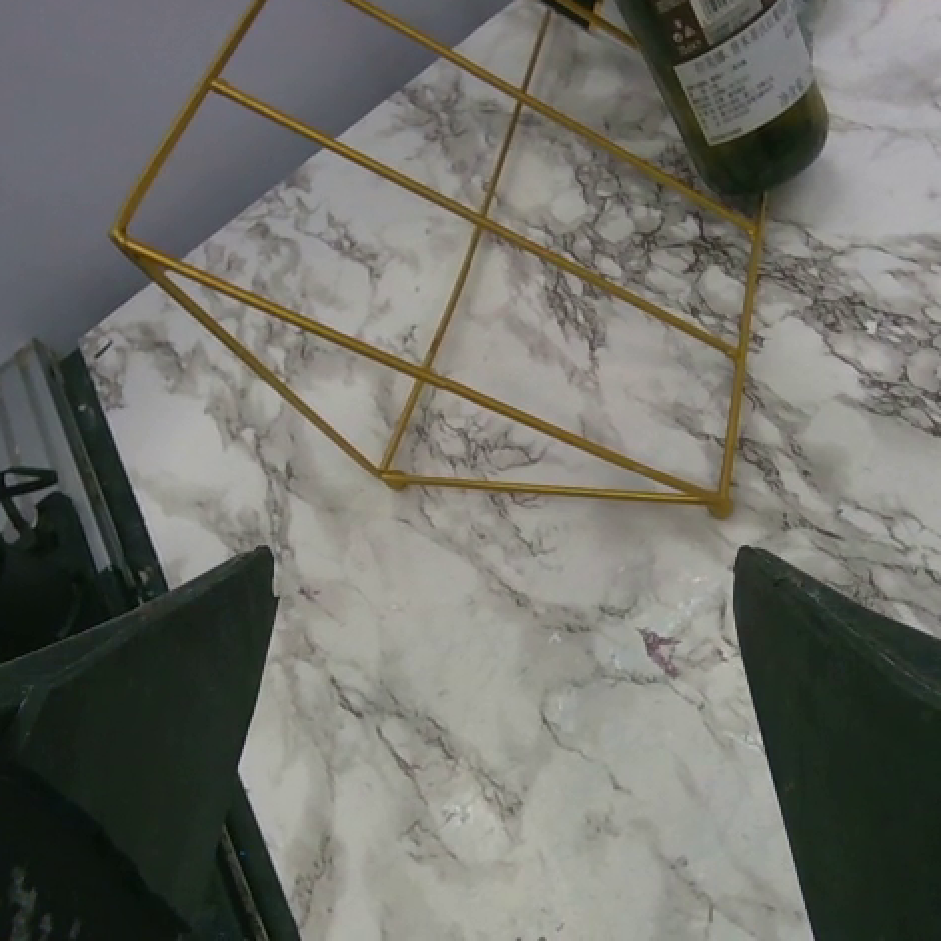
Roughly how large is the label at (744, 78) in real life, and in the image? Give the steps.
Physical size ~ 6.1 cm
Edges: (696, 112), (803, 38)
Apparent size = sqrt((803 - 696)**2 + (112 - 38)**2) = 130 px
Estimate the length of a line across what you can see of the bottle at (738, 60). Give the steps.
Physical size ~ 7.0 cm
Edges: (665, 97), (799, 31)
Apparent size = sqrt((799 - 665)**2 + (97 - 31)**2) = 149 px
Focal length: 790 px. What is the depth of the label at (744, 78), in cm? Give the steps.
Distance = focal length * physical size / apparent size = 790 * 6.1 / 130 = 37.1 cm
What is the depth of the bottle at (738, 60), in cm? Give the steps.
Distance = focal length * physical size / apparent size = 790 * 7.0 / 149 = 37.1 cm
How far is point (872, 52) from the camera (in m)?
0.494
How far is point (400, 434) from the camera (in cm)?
45.8
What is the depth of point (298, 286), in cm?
57.9
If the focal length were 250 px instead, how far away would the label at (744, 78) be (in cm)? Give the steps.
Distance = focal length * physical size / apparent size = 250 * 6.1 / 130 = 11.7 cm
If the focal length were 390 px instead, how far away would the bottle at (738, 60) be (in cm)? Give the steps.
Distance = focal length * physical size / apparent size = 390 * 7.0 / 149 = 18.3 cm
